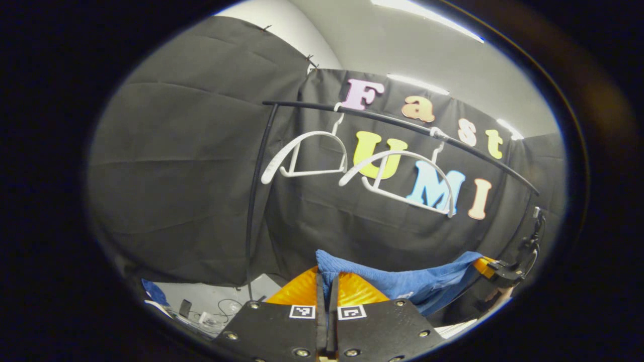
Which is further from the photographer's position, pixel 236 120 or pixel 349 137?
pixel 349 137

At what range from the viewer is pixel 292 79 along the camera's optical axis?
96.3cm

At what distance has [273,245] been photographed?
1110mm

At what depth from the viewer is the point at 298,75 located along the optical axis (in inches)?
39.49

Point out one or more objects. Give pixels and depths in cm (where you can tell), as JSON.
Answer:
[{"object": "rail", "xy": [402, 123], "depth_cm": 30.7}, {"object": "hangers", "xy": [397, 175]}]

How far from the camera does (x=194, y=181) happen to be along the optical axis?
607 mm

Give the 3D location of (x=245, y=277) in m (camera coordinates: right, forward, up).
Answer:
(-0.627, 0.968, -0.866)

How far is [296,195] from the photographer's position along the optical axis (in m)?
1.03

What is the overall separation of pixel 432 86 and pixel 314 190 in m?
3.16

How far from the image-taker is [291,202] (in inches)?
40.76

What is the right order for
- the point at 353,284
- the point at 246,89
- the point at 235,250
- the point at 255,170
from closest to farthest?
the point at 353,284
the point at 255,170
the point at 246,89
the point at 235,250

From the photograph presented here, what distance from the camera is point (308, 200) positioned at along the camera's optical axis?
1.01m

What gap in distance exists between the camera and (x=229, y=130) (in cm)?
71.0

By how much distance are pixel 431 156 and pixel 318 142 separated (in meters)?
0.76

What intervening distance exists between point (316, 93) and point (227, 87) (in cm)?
68.6

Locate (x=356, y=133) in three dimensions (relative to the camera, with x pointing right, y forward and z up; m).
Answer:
(0.225, 1.012, 0.376)

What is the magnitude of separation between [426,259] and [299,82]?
1738 millimetres

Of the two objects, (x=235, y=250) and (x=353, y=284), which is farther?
(x=235, y=250)
